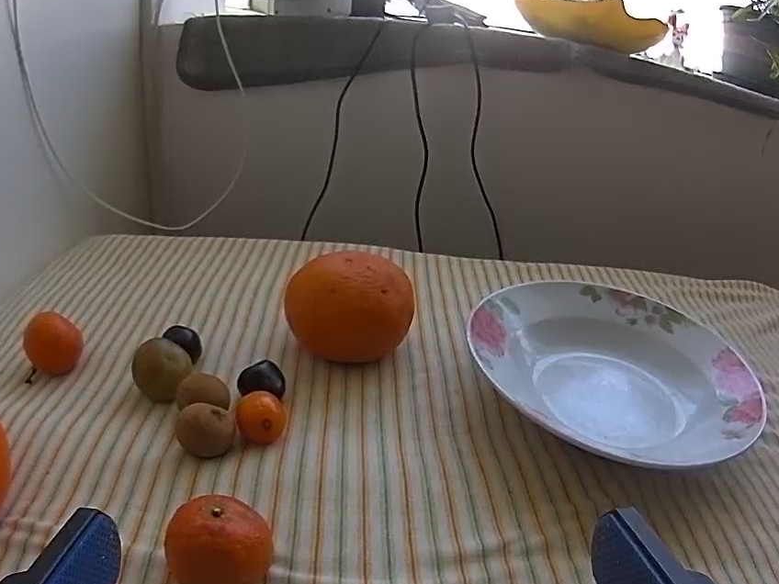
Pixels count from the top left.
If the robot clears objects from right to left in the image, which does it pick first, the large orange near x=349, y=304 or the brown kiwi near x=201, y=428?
the large orange
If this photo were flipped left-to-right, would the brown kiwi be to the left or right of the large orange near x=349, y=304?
right
